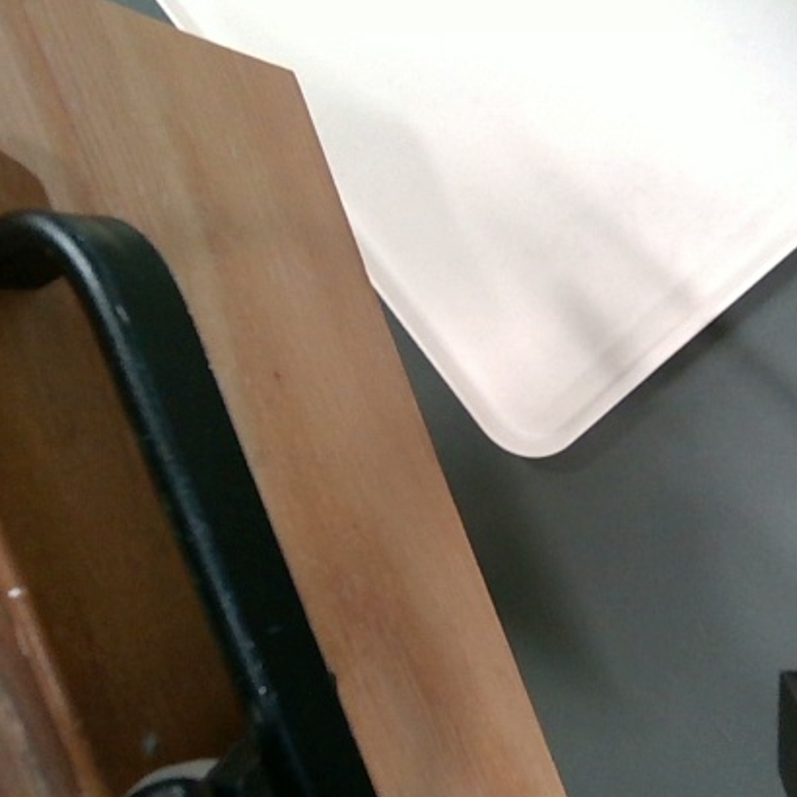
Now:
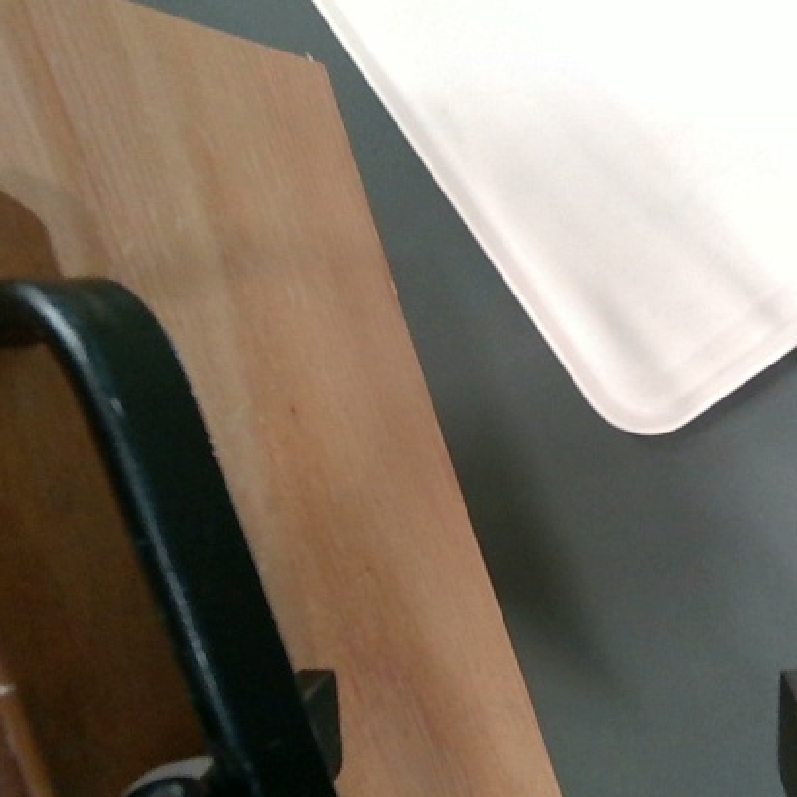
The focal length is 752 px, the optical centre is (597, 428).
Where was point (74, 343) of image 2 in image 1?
moved
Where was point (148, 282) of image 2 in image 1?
hidden
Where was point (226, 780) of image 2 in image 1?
on the gripper
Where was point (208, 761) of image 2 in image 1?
on the gripper
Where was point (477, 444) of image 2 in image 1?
hidden
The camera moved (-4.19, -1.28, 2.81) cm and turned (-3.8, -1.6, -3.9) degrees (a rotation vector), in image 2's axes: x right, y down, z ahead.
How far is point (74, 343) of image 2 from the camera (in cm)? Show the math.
In image 1: it moved, so can't triangulate
Depth ≈ 9.8 cm
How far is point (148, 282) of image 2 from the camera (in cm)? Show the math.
In image 1: hidden, so can't triangulate
Depth ≈ 14.9 cm
